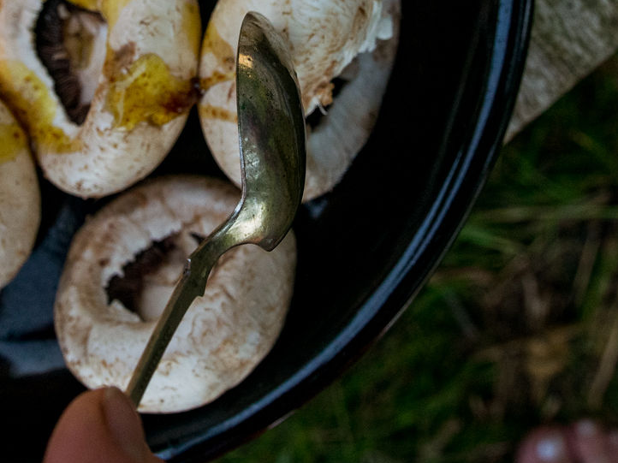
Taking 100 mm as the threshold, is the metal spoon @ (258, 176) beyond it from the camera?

Yes

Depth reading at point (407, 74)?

305 mm

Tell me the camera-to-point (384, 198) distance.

302 mm

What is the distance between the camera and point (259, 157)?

260 mm

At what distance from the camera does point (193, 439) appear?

280 mm

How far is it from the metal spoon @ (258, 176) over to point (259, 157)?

4 mm

